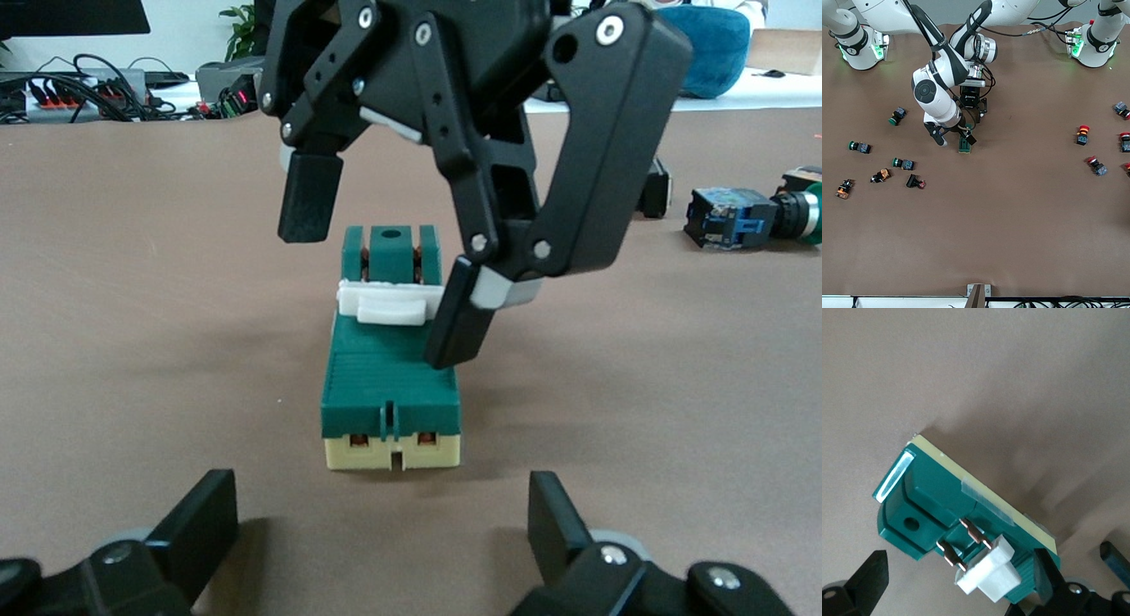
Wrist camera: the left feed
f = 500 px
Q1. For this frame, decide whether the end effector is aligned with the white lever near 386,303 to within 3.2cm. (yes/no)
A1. no

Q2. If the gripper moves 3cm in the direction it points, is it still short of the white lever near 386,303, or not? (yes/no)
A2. no

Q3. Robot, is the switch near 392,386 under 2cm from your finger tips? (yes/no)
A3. no

